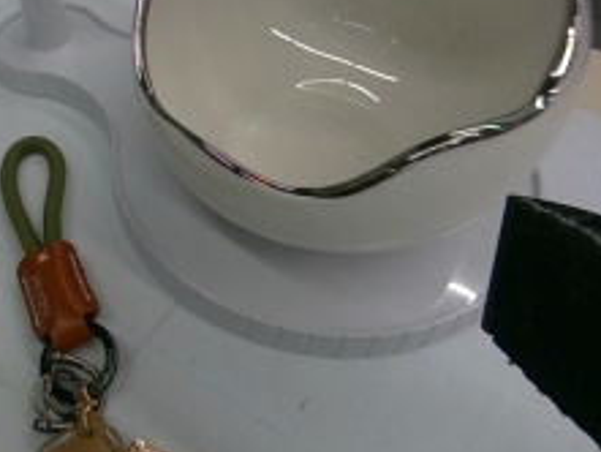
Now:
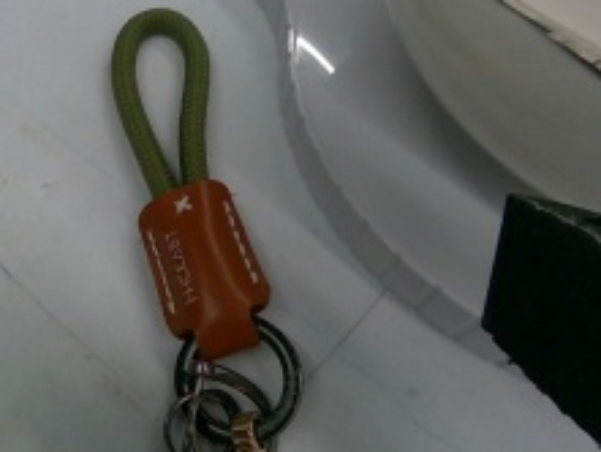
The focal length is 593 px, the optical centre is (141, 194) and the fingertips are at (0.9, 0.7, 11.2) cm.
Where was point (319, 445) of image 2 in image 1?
[134, 399]
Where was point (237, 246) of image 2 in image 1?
[78, 279]
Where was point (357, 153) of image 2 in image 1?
[154, 218]
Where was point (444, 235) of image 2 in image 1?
[207, 262]
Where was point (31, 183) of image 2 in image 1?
out of view
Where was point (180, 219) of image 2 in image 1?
[41, 266]
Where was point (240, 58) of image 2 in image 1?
[87, 164]
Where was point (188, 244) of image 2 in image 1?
[46, 281]
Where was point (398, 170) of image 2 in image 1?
[179, 226]
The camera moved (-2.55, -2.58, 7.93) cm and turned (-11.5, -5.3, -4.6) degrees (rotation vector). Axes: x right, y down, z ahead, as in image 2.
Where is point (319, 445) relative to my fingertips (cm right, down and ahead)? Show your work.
In image 1: (134, 399)
Lens distortion: small
With the camera's turn undone = (134, 399) rotated by (11.5, 5.3, 4.6) degrees = (177, 274)
Disparity in y = 274 - 445 = -171 px
Pixels from centre = 274 - 194 = 80 px
Depth = (focal length * move down - pixels from centre * move ahead) / disparity = (593 * (-2.58) - 80 * 7.93) / (-171) = (-1529.94 - 634.4) / (-171) = -2164.34 / (-171) = 12.7 cm
Right of the camera = (x - centre x) * depth / focal length = (319 - 141) * 12.7 / 593 = 3.8 cm
Down from the camera = (y - centre y) * depth / focal length = (445 - 194) * 12.7 / 593 = 5.4 cm
Offset = (right, down, depth) - fingertips = (3.8, 5.4, 12.7) - (0.9, 0.7, 11.2) = (2.9, 4.7, 1.5) cm
Between the fingers? no
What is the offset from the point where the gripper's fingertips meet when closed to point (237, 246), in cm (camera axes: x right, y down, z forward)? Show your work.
In image 1: (78, 279)
Lens distortion: small
With the camera's turn undone = (78, 279) rotated by (11.5, 5.3, 4.6) degrees = (132, 156)
Disparity in x = 132 - 237 = -105 px
Pixels from centre = 132 - 141 = -9 px
Depth = (focal length * move right - pixels from centre * move ahead) / disparity = (593 * (-2.55) - (-9) * 7.93) / (-105) = (-1512.15 - (-71.37)) / (-105) = -1440.78 / (-105) = 13.7 cm
Right of the camera = (x - centre x) * depth / focal length = (237 - 141) * 13.7 / 593 = 2.2 cm
Down from the camera = (y - centre y) * depth / focal length = (246 - 194) * 13.7 / 593 = 1.2 cm
Offset = (right, down, depth) - fingertips = (2.2, 1.2, 13.7) - (0.9, 0.7, 11.2) = (1.3, 0.5, 2.5) cm
Between the fingers? no
